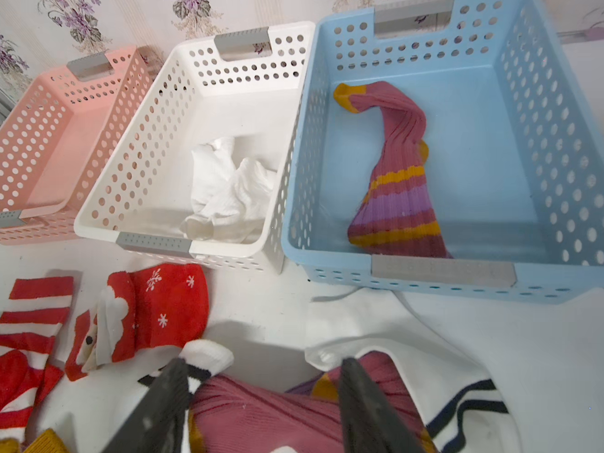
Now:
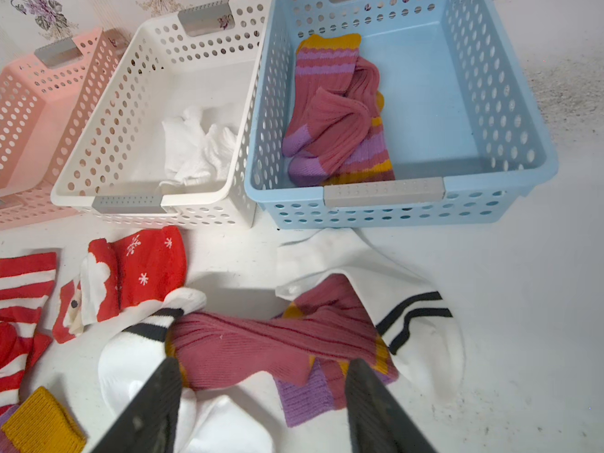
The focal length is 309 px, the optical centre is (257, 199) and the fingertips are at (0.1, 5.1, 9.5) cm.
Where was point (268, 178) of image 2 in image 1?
[303, 228]
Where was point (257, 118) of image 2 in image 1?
[296, 167]
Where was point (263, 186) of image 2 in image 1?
[299, 239]
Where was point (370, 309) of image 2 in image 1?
[418, 401]
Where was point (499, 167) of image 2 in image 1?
[570, 247]
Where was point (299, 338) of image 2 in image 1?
[334, 428]
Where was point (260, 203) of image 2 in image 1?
[298, 263]
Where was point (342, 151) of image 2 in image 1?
[385, 207]
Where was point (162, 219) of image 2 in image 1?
[187, 258]
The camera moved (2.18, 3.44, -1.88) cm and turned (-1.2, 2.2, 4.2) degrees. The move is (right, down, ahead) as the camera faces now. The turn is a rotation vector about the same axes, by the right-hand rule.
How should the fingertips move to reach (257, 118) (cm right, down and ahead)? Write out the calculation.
In image 1: (296, 167)
Lens distortion: small, but non-square pixels can throw off triangulation
Depth ≈ 28.9 cm
Right of the camera ≈ 0.0 cm
Down from the camera ≈ -7.0 cm
Offset = (right, down, depth) - fingertips = (0.0, -7.0, 28.9) - (0.1, 5.1, 9.5) = (-0.1, -12.1, 19.4) cm
Between the fingers? no
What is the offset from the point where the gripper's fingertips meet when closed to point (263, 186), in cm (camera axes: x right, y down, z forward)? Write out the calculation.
In image 1: (299, 239)
Lens distortion: small, but non-square pixels can throw off triangulation
Depth ≈ 28.5 cm
Right of the camera = (x - centre x) × depth / focal length = (263 - 257) × 28.5 / 309 = 0.6 cm
Down from the camera = (y - centre y) × depth / focal length = (186 - 199) × 28.5 / 309 = -1.2 cm
Offset = (right, down, depth) - fingertips = (0.6, -1.2, 28.5) - (0.1, 5.1, 9.5) = (0.5, -6.3, 19.0) cm
Between the fingers? no
